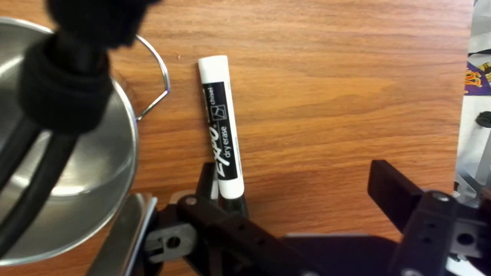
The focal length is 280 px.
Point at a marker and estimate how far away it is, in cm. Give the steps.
Pixel: (212, 64)
Edges: (211, 138), (236, 135)
Size in the image = √((236 − 211)² + (138 − 135)²) = 25 px
Real size ≈ 1.6 cm
Depth = focal length × real size / size in the image = 280 × 1.6 / 25 = 17.9 cm
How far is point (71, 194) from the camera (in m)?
0.172
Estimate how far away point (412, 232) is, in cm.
8.6
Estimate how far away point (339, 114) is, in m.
0.211
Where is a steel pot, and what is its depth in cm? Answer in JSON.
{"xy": [89, 192], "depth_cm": 17.2}
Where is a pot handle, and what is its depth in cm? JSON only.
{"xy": [152, 51], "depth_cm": 17.1}
